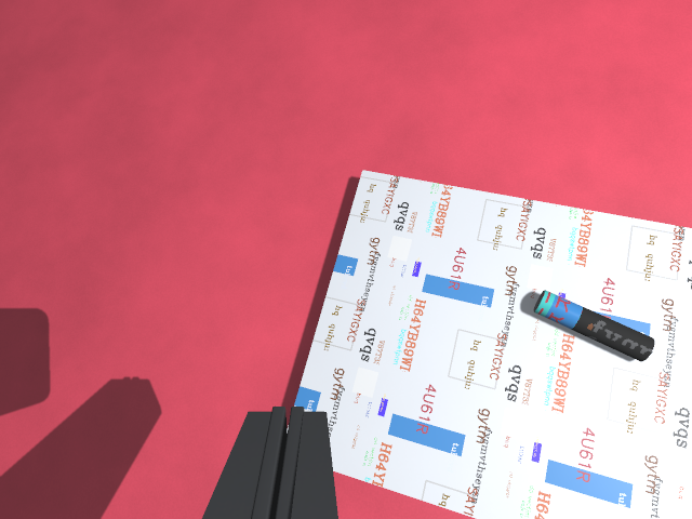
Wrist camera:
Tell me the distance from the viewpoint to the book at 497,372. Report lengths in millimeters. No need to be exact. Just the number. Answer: 196
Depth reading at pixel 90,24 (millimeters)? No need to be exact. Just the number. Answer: 311
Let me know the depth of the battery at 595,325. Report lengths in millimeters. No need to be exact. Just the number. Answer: 186
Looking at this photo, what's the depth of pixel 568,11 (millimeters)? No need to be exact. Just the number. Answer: 256
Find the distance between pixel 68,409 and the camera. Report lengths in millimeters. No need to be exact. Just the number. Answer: 234
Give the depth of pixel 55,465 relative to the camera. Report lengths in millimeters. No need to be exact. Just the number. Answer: 227
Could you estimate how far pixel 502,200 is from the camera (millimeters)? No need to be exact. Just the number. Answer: 218
